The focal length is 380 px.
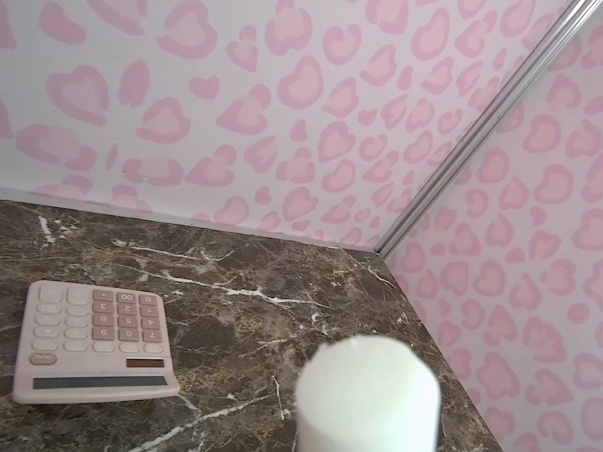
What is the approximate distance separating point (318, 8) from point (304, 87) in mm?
97

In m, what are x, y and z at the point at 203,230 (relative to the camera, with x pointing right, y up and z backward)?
(-0.144, -0.009, -0.616)

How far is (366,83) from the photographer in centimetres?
61.0

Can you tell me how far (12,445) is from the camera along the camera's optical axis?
1.036 feet

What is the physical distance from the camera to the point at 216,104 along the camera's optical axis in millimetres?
544

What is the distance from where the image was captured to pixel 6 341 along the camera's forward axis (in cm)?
37.1

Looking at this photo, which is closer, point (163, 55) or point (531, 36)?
point (163, 55)

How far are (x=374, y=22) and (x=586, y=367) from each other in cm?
63.1

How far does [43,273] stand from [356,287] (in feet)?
1.547

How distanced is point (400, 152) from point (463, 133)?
0.523 ft

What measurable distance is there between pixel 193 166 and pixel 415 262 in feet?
1.744

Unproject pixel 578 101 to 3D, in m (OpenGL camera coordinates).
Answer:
(0.509, 0.215, -0.643)

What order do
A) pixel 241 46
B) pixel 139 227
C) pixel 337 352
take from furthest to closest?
pixel 139 227, pixel 241 46, pixel 337 352

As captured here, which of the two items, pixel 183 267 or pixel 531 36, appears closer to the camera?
pixel 183 267

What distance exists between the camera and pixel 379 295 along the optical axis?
2.447ft

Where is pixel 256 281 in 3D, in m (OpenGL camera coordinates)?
(-0.065, -0.082, -0.591)

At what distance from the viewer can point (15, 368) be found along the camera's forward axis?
33.2cm

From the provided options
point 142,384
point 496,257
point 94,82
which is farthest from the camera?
point 496,257

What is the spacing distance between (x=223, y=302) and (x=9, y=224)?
0.234m

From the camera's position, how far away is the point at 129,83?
1.614 ft

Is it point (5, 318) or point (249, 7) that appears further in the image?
point (249, 7)

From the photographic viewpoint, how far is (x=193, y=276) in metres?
0.536

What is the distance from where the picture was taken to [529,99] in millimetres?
711
